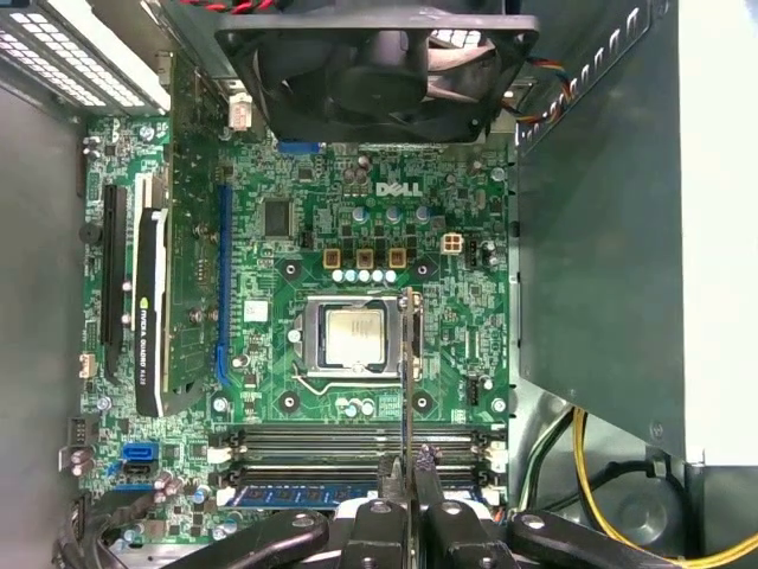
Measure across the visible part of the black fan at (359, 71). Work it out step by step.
Physical span: about 9.2 cm
Edge pixels: (237, 71), (516, 71)
Span in pixels = 516 - 237 = 279 px
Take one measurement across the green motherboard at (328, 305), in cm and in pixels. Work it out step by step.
Physical span: about 24.2 cm
Edge pixels: (84, 297), (507, 312)
Span in pixels = sqrt((507 - 84)^2 + (312 - 297)^2) = 423 px
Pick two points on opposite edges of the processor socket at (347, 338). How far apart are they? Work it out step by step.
Physical span: about 4.6 cm
Edge pixels: (347, 295), (347, 378)
Span in pixels = 378 - 295 = 83 px
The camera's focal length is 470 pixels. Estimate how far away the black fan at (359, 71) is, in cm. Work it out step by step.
Distance from the camera = focal length * physical span / span in pixels = 470 * 9.2 / 279 = 15.5 cm
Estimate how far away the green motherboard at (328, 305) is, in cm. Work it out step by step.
Distance from the camera = focal length * physical span / span in pixels = 470 * 24.2 / 423 = 26.9 cm
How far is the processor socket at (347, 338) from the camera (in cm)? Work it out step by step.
Distance from the camera = focal length * physical span / span in pixels = 470 * 4.6 / 83 = 26.0 cm
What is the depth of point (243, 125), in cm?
24.6
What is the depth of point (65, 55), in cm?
20.5
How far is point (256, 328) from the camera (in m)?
0.268
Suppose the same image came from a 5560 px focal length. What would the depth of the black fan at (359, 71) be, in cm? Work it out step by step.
Distance from the camera = focal length * physical span / span in pixels = 5560 * 9.2 / 279 = 183.3 cm
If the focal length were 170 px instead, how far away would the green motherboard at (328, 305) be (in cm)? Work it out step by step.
Distance from the camera = focal length * physical span / span in pixels = 170 * 24.2 / 423 = 9.7 cm
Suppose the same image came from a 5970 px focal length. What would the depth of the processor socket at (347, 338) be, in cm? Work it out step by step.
Distance from the camera = focal length * physical span / span in pixels = 5970 * 4.6 / 83 = 330.9 cm
